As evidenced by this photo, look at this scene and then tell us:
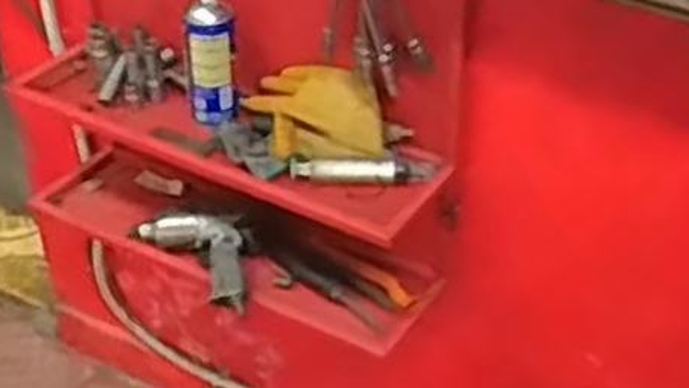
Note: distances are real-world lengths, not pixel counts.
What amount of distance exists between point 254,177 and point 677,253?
518mm

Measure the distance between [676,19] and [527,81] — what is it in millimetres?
238

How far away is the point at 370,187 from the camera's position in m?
1.345

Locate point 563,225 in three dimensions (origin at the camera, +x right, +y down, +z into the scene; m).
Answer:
(0.275, 0.041, 1.346)

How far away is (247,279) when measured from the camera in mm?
1514

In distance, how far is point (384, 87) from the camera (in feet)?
4.295

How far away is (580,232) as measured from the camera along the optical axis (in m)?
1.336

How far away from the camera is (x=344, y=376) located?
5.634 ft

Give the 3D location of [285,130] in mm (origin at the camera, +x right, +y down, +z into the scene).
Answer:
(-72, -81, 1385)

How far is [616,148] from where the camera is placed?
1.220 metres

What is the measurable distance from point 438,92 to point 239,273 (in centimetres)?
37.7

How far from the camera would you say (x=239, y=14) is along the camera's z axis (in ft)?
4.694

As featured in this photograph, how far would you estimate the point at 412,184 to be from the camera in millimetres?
1323

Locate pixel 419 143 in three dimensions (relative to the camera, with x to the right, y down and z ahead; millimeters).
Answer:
(95, -63, 1372)

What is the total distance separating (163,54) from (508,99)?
51.2 centimetres

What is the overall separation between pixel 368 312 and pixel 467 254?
0.496 feet

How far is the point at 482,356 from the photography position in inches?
60.58
